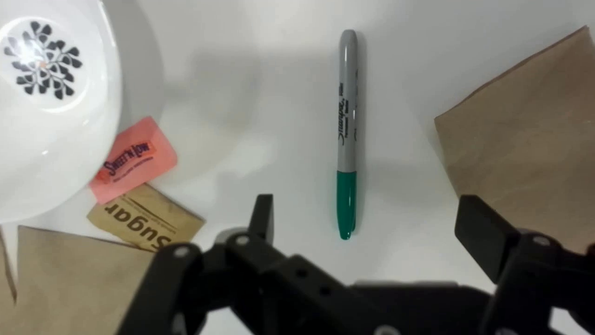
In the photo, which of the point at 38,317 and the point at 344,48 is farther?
the point at 38,317

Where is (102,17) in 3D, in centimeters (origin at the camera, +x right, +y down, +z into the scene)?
(-8.2, -6.3, 14.2)

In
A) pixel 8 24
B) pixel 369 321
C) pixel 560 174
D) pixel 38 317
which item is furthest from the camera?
pixel 38 317

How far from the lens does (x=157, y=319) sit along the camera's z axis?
81mm

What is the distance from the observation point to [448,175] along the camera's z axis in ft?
0.78

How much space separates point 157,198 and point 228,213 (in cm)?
4.9

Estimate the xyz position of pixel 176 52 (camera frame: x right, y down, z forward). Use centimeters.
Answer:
(-7.6, -7.1, 21.0)

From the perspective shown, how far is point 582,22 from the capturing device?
0.21 meters

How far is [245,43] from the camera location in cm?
21.0

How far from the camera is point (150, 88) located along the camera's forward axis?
0.703 feet

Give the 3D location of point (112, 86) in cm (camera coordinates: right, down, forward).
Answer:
(-8.3, -3.6, 15.0)

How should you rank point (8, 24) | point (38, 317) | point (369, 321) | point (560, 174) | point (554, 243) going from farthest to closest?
point (38, 317) → point (560, 174) → point (8, 24) → point (554, 243) → point (369, 321)

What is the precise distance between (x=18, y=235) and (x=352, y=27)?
0.877ft

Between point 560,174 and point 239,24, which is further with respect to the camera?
point 560,174

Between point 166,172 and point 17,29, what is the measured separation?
4.58 inches

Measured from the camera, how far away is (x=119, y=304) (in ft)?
0.84

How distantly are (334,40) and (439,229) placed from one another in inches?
6.07

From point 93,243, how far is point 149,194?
0.188 feet

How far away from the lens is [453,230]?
0.25 metres

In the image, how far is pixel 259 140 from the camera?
0.23 m

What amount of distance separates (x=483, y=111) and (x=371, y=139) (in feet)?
0.24

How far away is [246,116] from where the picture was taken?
0.22 meters

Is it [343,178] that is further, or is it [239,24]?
[343,178]
